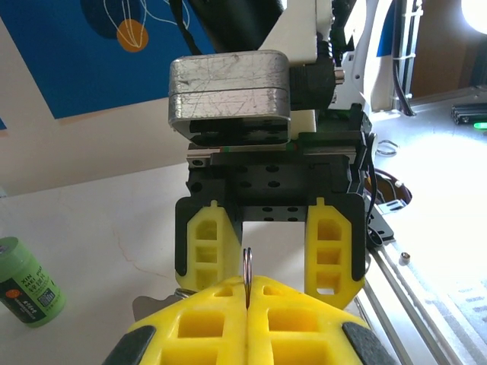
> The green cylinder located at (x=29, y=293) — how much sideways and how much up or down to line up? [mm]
Left by 249 millimetres, down by 190 millimetres.
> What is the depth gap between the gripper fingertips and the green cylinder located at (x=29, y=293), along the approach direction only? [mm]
About 180 millimetres.
